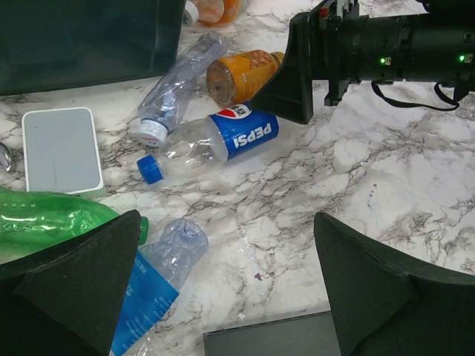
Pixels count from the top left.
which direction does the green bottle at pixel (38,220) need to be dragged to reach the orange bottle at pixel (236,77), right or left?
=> right
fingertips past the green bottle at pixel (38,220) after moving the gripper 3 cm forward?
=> no
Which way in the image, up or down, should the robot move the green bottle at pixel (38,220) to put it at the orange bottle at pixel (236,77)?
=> up
